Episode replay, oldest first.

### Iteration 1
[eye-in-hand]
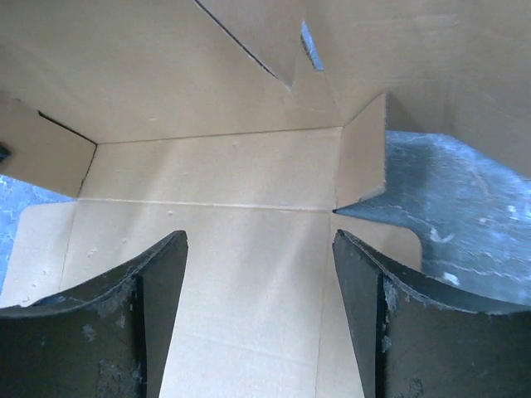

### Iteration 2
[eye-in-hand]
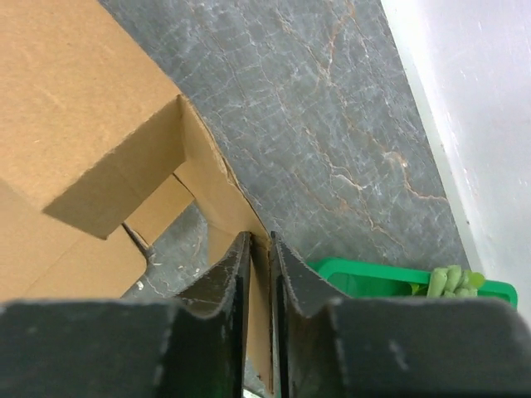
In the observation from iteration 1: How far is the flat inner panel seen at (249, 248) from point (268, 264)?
~0.019 metres.
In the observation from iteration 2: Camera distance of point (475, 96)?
~0.340 metres.
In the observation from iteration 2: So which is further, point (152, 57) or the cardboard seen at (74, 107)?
Point (152, 57).
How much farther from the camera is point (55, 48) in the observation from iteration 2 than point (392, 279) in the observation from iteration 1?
0.025 metres.
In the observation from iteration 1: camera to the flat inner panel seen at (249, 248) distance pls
~0.238 metres.
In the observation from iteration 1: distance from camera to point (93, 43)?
~0.183 metres.
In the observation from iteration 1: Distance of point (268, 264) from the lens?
~0.229 metres.
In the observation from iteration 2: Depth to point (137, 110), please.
~0.117 metres.
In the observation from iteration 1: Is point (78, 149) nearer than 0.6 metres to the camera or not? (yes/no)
Yes.
